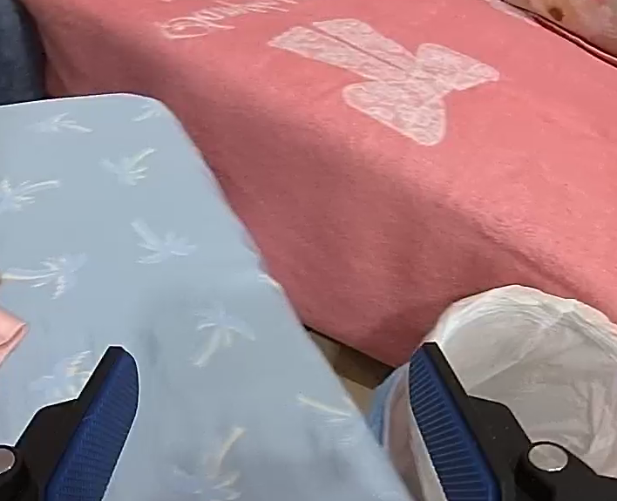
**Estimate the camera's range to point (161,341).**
That's 0.316m.

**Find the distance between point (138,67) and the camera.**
Around 0.549m.

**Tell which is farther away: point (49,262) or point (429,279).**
Point (429,279) is farther.

